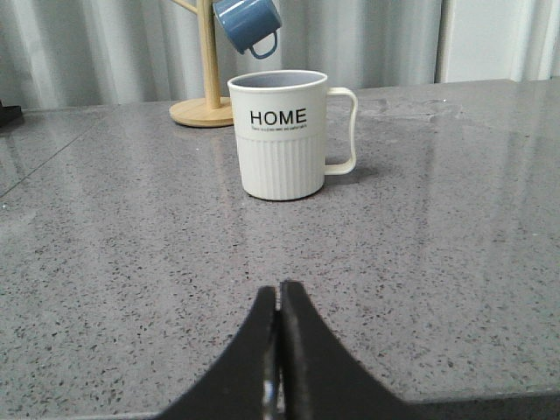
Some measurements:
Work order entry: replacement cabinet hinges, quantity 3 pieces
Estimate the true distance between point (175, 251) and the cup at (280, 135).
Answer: Approximately 11.6 cm.
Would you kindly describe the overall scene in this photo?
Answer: A white mug with dark lettering stands on a speckled grey countertop. Behind it, a blue mug hangs from a light wooden stand, in front of a pale panelled wall. A dark gripper tip reaches in from the bottom of the view.
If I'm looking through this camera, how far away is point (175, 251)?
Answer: Approximately 29.7 cm.
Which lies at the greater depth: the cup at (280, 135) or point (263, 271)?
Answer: The cup at (280, 135).
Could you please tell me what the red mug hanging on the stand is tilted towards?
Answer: The mug hanging on the stand is actually blue rather than red.
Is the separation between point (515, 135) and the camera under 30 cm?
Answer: No.
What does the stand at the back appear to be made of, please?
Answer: The stand appears to be made of light-coloured wood.
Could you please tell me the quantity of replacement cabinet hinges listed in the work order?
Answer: The work order lists 3 pieces.
